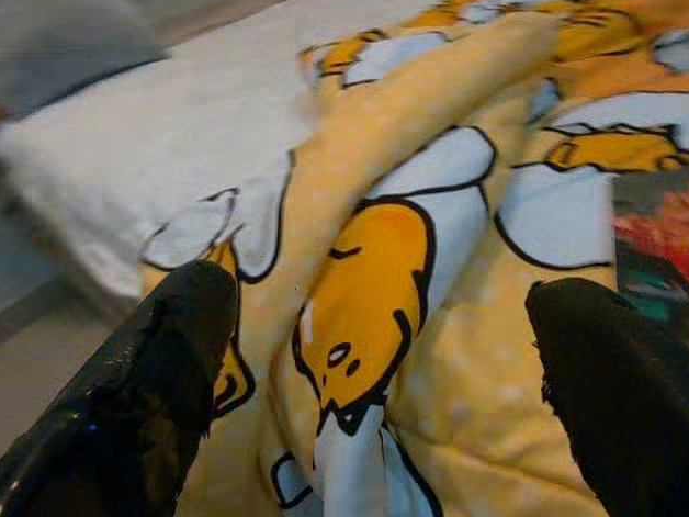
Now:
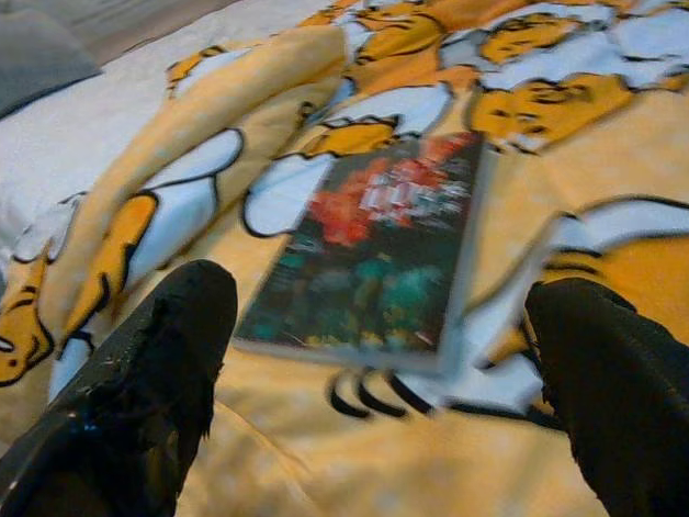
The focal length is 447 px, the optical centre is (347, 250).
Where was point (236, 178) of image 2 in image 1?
[496, 188]
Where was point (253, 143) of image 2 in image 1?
[501, 146]
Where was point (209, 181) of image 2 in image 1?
[477, 191]
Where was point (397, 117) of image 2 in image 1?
[671, 128]
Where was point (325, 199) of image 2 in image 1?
[642, 226]
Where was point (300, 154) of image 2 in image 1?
[545, 163]
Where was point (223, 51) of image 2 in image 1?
[385, 36]
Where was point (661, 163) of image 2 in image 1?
out of view
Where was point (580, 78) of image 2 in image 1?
out of view
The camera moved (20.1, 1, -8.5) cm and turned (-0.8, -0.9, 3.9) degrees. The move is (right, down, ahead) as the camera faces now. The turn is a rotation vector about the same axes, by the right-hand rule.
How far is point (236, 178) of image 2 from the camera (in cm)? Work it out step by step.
In image 1: (496, 188)
Lens distortion: small
With the camera's turn undone = (496, 188) rotated by (0.8, 0.9, -3.9) degrees = (499, 171)
Disparity in x = 499 - 236 = 263 px
Pixels from centre = 499 - 347 = 152 px
Depth = (focal length × move right - pixels from centre × move ahead) / disparity = (447 × 20.1 - 152 × (-8.5)) / 263 = (8984.7 - (-1292)) / 263 = 10276.7 / 263 = 39.1 cm
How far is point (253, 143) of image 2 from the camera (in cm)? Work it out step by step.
In image 1: (501, 146)
Lens distortion: small
With the camera's turn undone = (501, 146) rotated by (0.8, 0.9, -3.9) degrees = (502, 128)
Disparity in x = 502 - 253 = 249 px
Pixels from centre = 502 - 347 = 155 px
Depth = (focal length × move right - pixels from centre × move ahead) / disparity = (447 × 20.1 - 155 × (-8.5)) / 249 = (8984.7 - (-1317.5)) / 249 = 10302.2 / 249 = 41.4 cm
